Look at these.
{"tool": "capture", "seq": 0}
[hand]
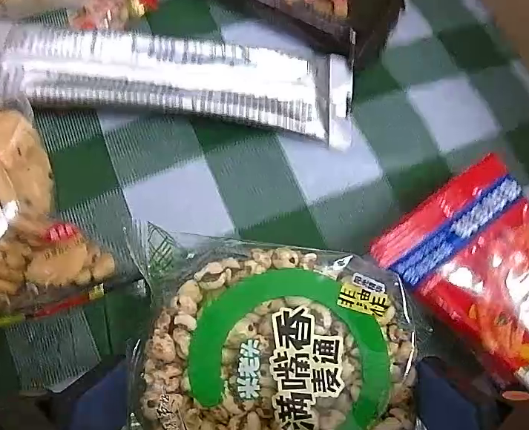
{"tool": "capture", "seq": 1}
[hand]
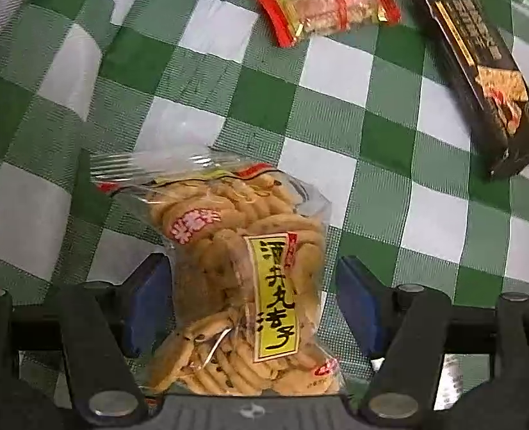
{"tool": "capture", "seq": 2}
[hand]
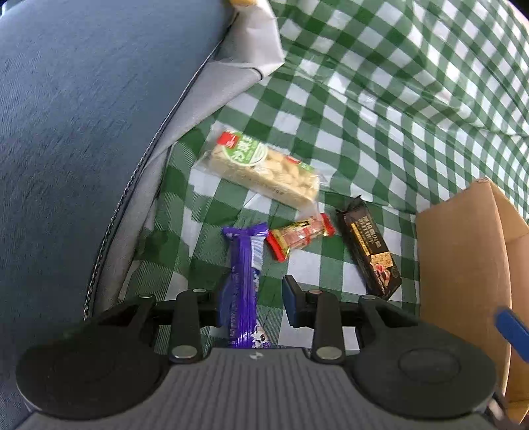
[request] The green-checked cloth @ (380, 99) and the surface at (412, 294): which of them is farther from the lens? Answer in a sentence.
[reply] The green-checked cloth @ (380, 99) sits farther back.
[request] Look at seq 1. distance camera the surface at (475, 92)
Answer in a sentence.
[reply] It's 21.3 cm away.
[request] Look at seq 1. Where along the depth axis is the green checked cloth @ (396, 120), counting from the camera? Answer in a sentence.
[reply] I'd say 21.7 cm.
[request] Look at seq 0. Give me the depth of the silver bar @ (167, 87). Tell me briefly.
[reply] Close to 20.5 cm.
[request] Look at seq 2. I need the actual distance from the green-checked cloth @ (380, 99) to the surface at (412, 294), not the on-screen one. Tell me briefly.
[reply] Roughly 33.3 cm in a straight line.
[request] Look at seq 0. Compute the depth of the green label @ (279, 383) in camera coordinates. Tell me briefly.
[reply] Somewhere near 12.9 cm.
